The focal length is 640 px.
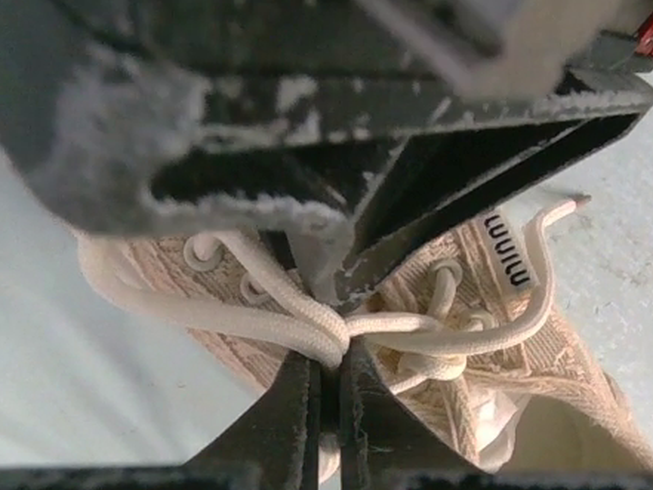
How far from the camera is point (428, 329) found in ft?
0.480

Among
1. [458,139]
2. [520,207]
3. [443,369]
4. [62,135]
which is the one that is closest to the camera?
[62,135]

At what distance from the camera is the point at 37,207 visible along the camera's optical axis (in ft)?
0.625

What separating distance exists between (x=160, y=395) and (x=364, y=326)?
96 mm

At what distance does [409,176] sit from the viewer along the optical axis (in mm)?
108

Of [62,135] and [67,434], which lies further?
[67,434]

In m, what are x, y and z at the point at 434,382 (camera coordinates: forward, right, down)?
(0.149, 0.026, 0.033)

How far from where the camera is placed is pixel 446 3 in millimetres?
42

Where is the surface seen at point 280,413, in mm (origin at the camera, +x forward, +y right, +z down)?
(95, -7, 25)

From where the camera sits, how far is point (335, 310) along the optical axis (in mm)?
128

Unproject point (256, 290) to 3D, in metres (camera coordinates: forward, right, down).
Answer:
(0.142, -0.015, 0.010)

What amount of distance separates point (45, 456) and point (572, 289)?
0.626 feet

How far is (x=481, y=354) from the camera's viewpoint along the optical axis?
156 mm

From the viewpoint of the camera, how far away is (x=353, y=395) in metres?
0.104

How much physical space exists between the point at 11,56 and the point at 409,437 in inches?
2.69

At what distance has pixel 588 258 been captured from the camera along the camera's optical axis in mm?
236

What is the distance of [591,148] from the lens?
11.3cm

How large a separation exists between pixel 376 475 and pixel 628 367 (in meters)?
0.210

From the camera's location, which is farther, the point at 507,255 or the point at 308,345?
the point at 507,255

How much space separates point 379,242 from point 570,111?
45 millimetres

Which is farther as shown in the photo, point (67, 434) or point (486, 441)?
point (67, 434)

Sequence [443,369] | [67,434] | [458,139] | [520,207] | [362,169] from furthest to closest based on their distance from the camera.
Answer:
[520,207], [67,434], [443,369], [458,139], [362,169]

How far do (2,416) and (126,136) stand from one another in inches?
7.45
